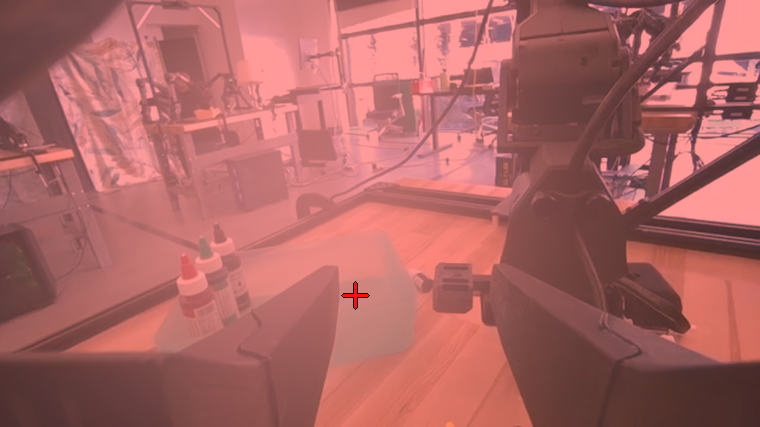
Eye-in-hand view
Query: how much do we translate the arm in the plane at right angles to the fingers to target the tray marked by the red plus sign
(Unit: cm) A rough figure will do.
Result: Left: 5 cm, then down: 22 cm.
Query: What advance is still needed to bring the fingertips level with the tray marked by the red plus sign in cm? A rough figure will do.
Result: 35 cm.
